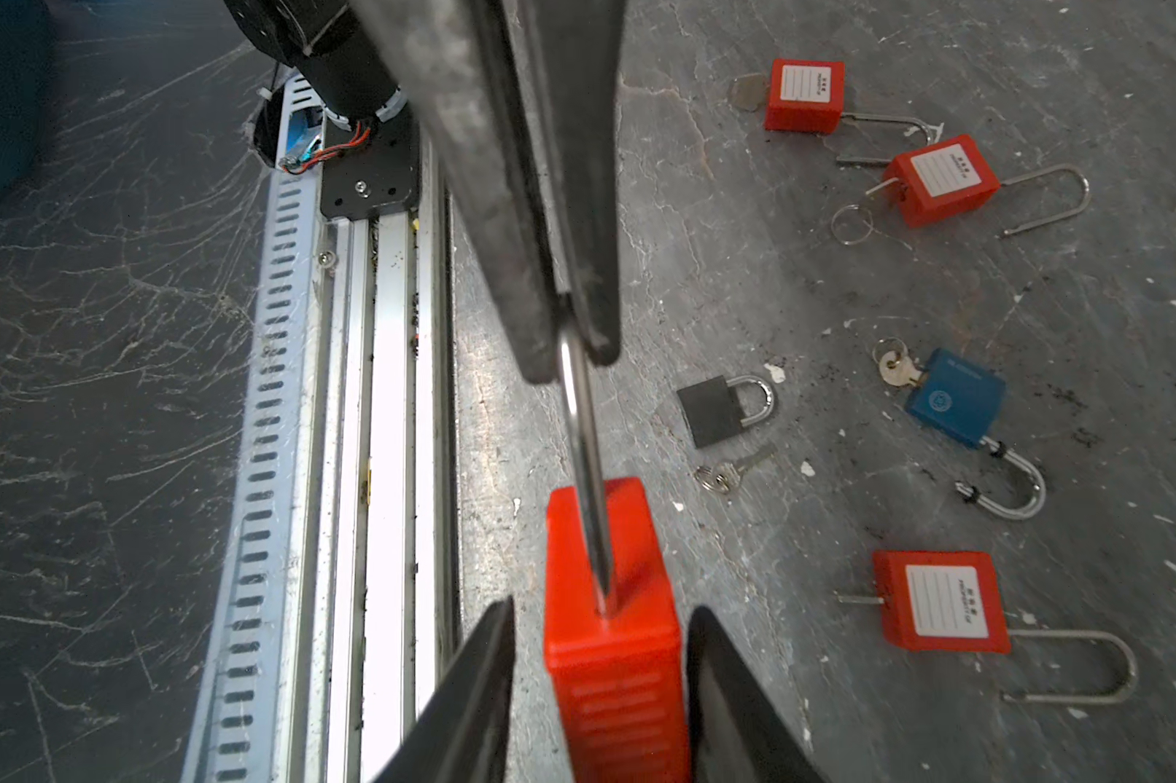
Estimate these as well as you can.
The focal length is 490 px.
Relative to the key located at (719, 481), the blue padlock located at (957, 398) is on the right in the image.
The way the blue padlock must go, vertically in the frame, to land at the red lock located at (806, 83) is up.
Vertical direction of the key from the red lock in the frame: down
